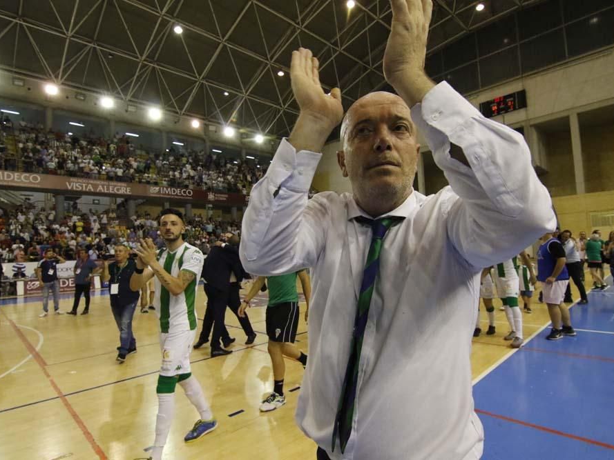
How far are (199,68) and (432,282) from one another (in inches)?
957

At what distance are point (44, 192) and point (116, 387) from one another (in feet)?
59.5

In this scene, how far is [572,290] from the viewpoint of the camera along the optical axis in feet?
36.7

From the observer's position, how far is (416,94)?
0.87 m

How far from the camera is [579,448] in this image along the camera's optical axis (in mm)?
2907

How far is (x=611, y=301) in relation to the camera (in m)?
9.06

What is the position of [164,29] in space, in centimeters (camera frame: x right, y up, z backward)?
(-778, 1094, -1893)

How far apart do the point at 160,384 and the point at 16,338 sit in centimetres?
674

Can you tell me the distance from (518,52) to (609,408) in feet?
79.1

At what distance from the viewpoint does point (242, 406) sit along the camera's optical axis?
410cm

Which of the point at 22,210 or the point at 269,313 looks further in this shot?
the point at 22,210

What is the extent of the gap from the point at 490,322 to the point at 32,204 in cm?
2338

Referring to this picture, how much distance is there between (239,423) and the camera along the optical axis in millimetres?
3684

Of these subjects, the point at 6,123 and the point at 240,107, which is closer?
the point at 6,123

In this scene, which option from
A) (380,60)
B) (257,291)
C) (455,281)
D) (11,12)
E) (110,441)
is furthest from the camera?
(380,60)

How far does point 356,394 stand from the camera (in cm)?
108

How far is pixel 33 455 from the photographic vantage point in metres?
3.18

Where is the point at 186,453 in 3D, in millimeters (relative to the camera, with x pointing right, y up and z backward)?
(-1105, -2048, -3185)

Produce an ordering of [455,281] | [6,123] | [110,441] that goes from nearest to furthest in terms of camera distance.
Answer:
[455,281] → [110,441] → [6,123]

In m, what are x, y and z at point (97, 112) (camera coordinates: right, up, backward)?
(-13.58, 7.63, -22.57)

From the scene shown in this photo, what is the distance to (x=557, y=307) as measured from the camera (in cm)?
612

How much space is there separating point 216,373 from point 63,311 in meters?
8.33

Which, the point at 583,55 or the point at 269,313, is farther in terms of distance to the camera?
the point at 583,55
